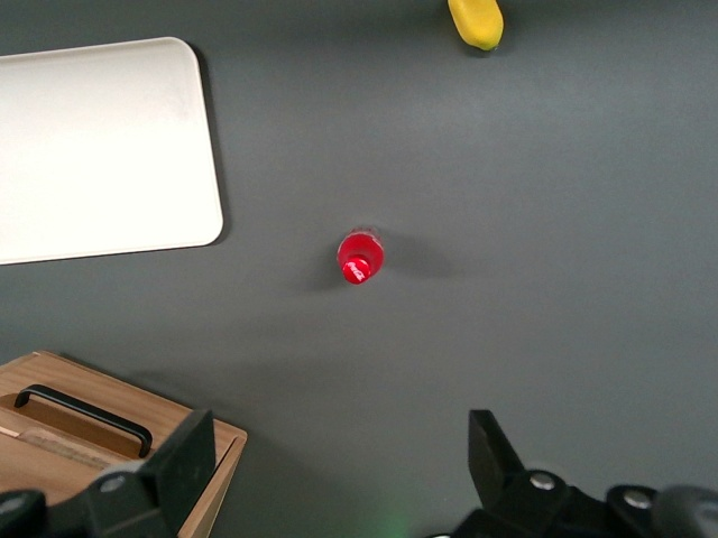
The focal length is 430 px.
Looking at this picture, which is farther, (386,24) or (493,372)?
(493,372)

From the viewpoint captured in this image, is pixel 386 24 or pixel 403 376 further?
pixel 403 376

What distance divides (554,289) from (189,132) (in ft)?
1.76

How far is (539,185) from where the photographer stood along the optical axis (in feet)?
1.86

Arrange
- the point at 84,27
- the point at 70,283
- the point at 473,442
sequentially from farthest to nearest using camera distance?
1. the point at 70,283
2. the point at 84,27
3. the point at 473,442

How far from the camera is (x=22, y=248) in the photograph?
603 mm

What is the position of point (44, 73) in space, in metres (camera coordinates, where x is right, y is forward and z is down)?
(-0.414, 0.554, -0.254)

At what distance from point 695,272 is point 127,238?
782mm

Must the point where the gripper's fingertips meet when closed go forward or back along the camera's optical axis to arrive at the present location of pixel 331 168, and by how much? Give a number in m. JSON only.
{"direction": "forward", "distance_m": 0.417}

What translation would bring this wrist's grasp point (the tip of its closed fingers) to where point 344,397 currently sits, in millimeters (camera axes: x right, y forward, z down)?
(-18, 484, 136)

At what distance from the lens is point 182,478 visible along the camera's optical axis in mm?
117

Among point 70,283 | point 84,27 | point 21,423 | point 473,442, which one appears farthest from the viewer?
point 70,283

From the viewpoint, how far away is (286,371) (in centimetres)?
63.4

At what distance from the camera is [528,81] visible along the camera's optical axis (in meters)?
0.54

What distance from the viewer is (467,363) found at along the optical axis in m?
0.62

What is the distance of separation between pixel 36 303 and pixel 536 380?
29.14 inches

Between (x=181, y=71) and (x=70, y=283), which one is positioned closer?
(x=181, y=71)

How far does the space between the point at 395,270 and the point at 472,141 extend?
0.648 ft

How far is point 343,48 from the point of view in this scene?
540 millimetres

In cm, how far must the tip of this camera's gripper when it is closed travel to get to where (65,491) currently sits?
46.3

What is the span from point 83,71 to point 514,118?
1.828ft

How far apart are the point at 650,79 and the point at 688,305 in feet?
1.01

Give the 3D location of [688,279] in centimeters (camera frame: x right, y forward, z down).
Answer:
(44.5, 58.8, 1.4)

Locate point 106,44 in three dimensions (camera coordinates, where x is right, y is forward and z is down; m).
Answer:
(-0.329, 0.546, -0.288)

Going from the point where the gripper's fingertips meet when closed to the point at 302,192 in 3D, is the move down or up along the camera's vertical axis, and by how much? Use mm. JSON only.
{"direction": "up", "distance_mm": 157}

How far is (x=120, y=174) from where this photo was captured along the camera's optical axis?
579 mm

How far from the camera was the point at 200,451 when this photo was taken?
13.1cm
